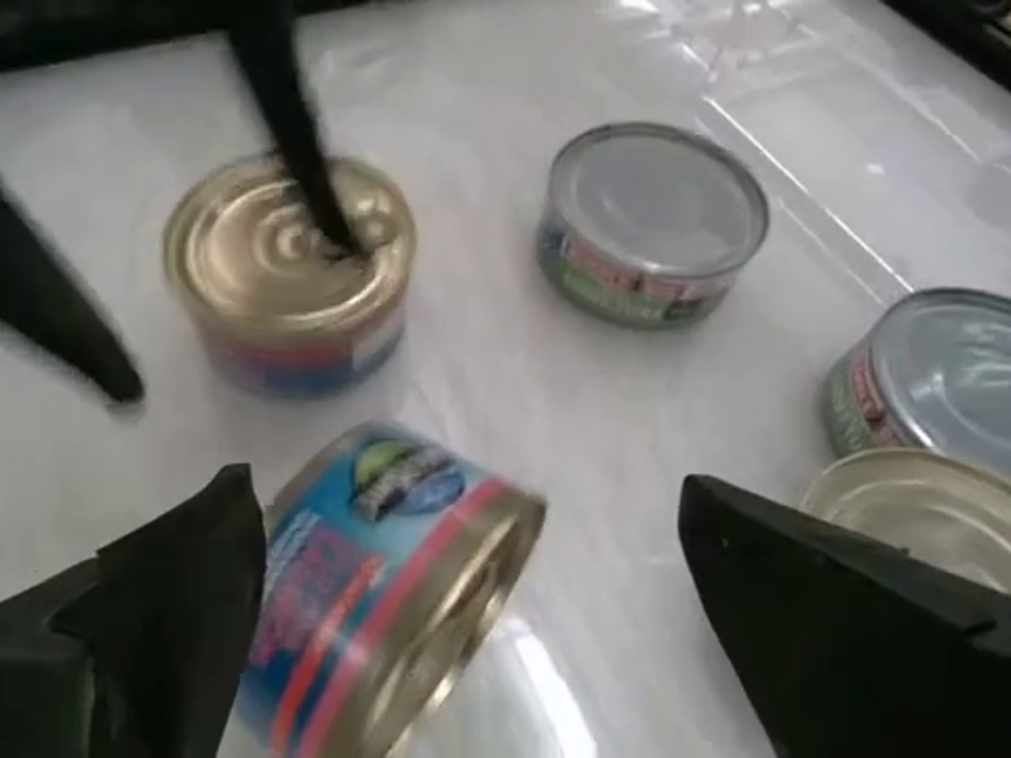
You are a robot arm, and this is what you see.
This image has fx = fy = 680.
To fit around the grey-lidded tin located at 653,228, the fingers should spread 0.08 meters.
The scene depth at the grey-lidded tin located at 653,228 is 0.25 meters.
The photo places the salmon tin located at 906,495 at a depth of 0.18 meters.
